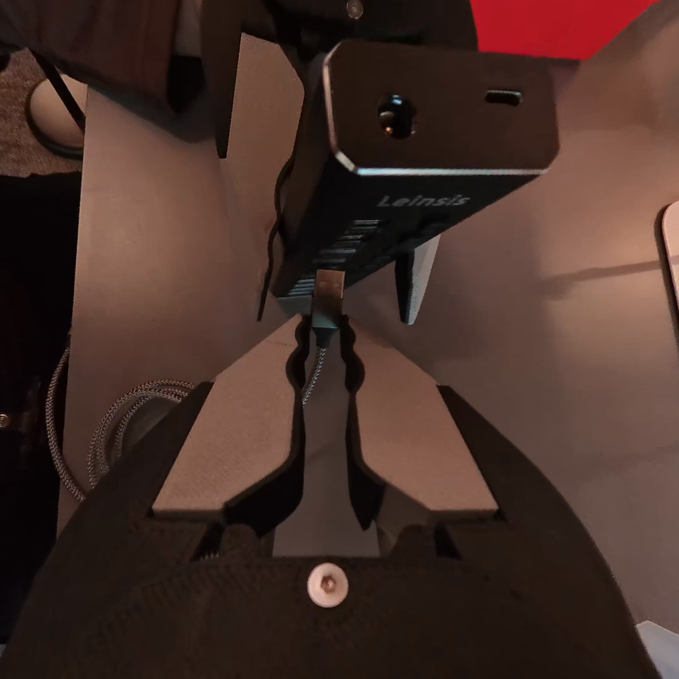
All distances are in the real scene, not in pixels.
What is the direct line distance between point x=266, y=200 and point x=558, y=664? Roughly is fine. 6 in.
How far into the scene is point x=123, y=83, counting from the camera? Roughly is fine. 8 in.
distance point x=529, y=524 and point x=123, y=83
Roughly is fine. 11 in.
